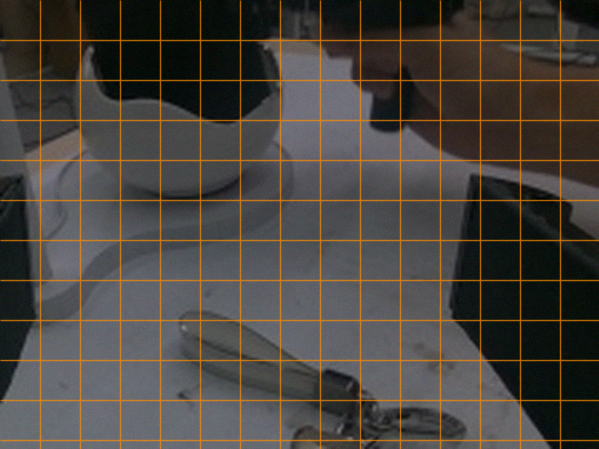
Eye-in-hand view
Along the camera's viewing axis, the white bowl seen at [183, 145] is 36.2 centimeters out.
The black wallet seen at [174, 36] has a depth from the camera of 35.0 centimeters.
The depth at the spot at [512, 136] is 38.1 centimeters.
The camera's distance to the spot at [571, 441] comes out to 8.4 centimeters.
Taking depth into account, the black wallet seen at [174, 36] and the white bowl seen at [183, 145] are 6.1 centimeters apart.
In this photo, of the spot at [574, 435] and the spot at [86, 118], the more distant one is the spot at [86, 118].
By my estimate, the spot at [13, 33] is 259.9 centimeters from the camera.
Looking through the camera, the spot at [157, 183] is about 38.3 centimeters away.
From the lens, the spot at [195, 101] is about 36.9 centimeters away.
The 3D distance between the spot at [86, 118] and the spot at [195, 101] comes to 6.9 centimeters.
